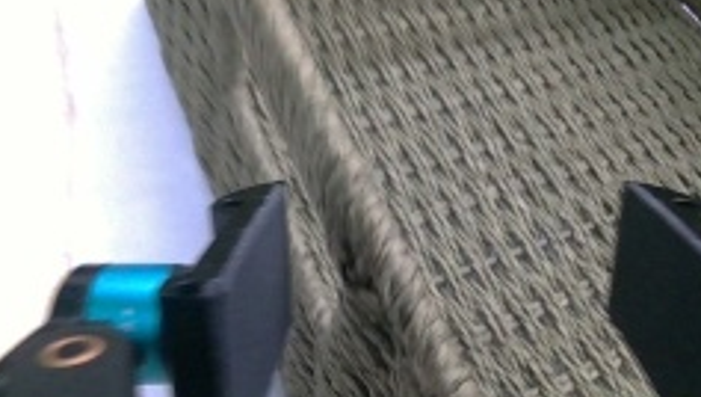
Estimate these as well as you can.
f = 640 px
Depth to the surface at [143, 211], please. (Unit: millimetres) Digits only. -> 245
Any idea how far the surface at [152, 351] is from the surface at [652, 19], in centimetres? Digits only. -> 33.2
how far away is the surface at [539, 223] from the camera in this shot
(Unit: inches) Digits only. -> 9.7
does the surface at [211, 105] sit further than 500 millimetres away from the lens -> no
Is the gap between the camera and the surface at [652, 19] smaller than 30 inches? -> yes
